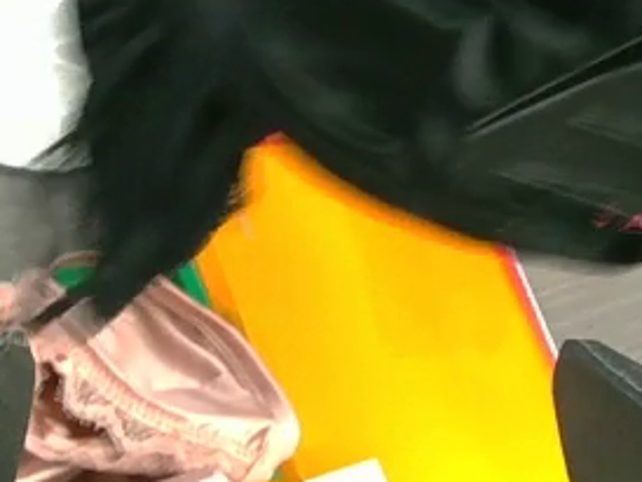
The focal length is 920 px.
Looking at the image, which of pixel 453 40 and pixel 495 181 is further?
pixel 495 181

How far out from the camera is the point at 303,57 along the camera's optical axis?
0.878 feet

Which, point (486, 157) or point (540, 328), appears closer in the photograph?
point (486, 157)

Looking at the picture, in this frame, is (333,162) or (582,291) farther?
(582,291)

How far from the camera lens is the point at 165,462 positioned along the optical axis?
420mm

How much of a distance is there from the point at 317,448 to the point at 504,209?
0.284 m

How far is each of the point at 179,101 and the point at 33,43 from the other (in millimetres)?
372

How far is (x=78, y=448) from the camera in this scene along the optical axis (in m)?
0.405

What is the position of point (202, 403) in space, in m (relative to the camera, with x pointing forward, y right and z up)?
(0.457, -0.058, -0.081)

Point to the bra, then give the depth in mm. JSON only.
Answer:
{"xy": [462, 47], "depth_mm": 254}

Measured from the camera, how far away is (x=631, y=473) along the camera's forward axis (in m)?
0.115

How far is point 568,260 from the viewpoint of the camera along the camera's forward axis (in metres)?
0.297

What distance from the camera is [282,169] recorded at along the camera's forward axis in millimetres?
614

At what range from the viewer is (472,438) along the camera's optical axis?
1.957ft

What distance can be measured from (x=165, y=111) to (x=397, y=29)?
8.0cm

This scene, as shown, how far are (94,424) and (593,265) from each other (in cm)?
23.3

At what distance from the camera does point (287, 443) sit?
45.2 centimetres

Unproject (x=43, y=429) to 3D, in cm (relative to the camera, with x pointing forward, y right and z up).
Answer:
(40.1, -12.1, -8.2)
